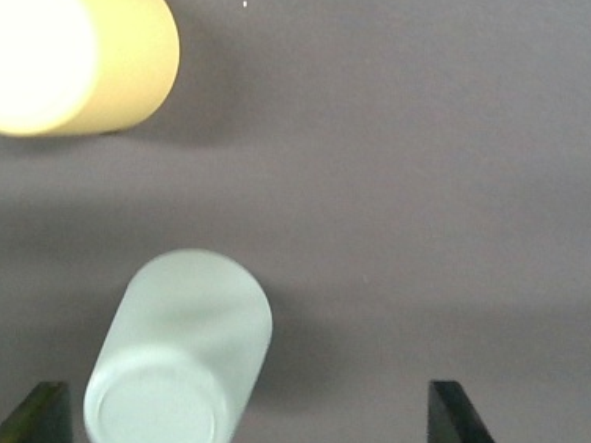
distance from camera to the point at <433, 396> = 5.8 inches
the point at <539, 442>–the point at <330, 261> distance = 5.9 inches
distance from the point at <348, 101> to the point at <68, 245> = 6.0 inches
more distant: the point at <161, 314> or the point at <348, 101> = the point at <348, 101>
depth at the point at <327, 68> = 10.8 inches
point-to-point distance the point at <327, 68>–the point at <433, 396> = 6.7 inches
viewer distance to the point at <330, 261> = 11.8 inches
